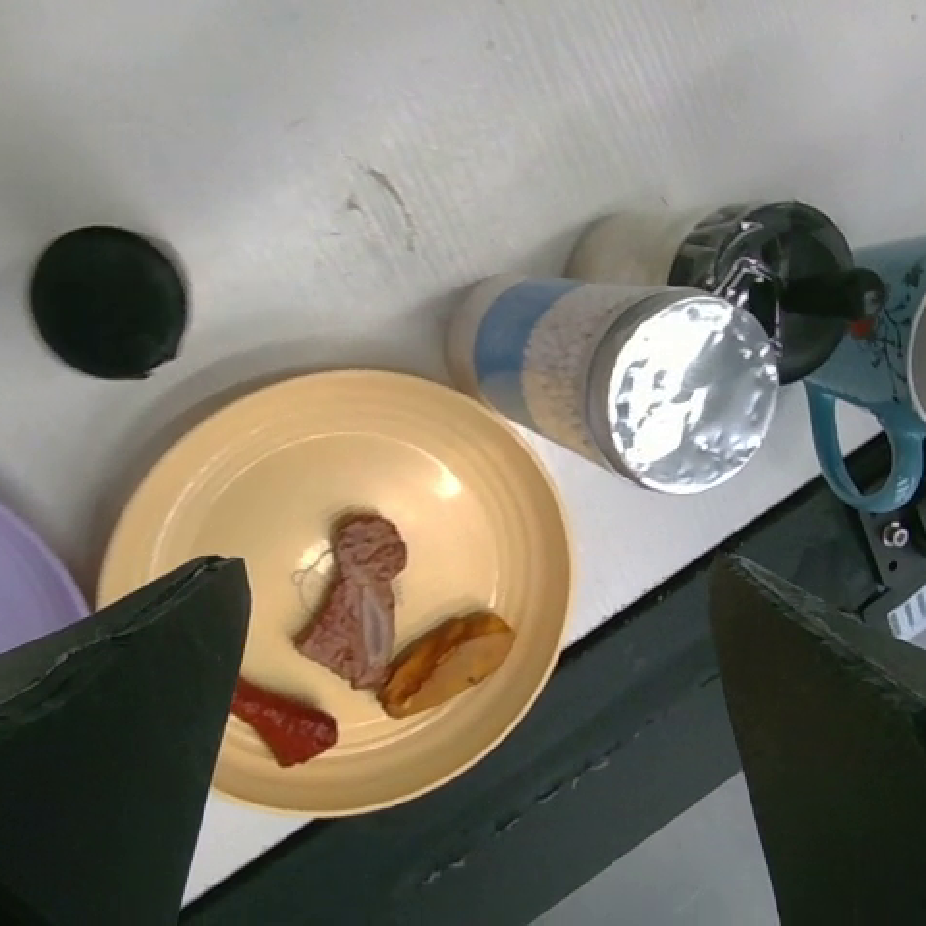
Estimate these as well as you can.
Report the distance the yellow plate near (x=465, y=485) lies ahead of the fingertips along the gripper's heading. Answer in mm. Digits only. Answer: 155
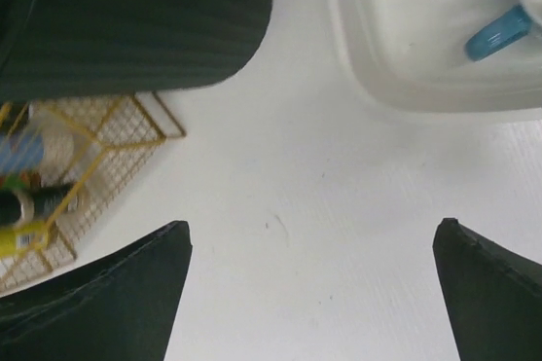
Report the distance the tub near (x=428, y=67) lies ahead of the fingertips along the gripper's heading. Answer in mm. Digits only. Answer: 232
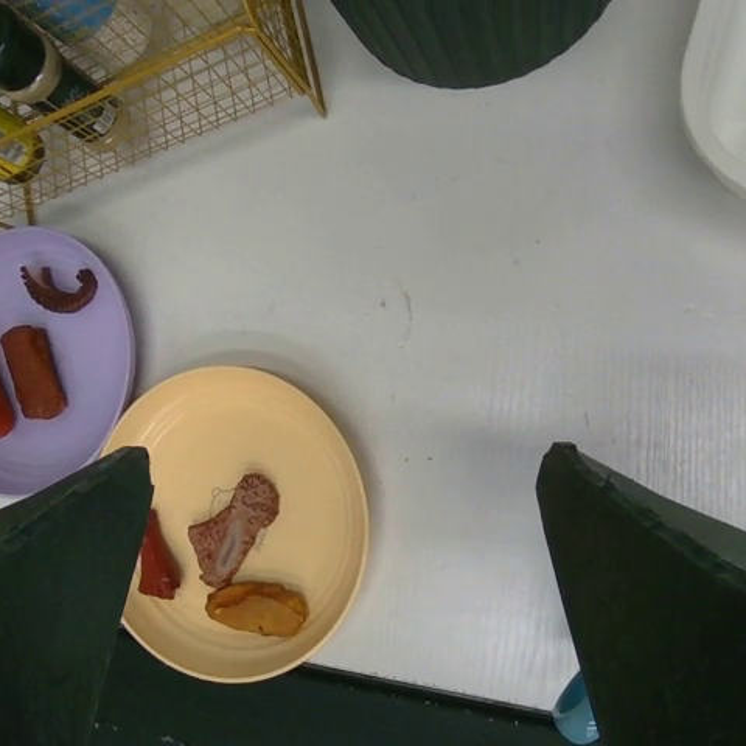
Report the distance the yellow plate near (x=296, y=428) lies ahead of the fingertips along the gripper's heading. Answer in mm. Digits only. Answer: 171
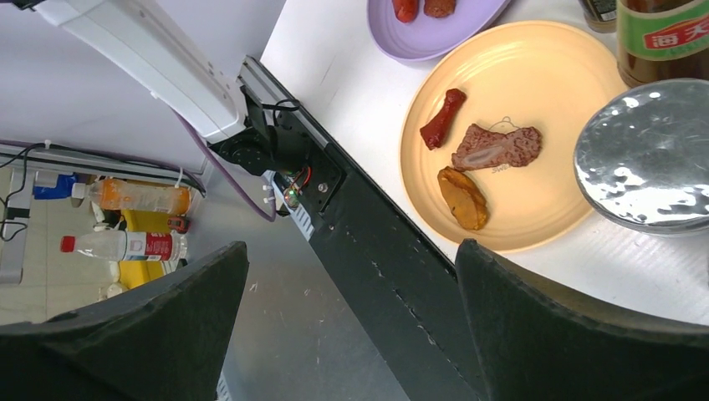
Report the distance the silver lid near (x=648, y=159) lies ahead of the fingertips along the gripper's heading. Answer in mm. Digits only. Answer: 19
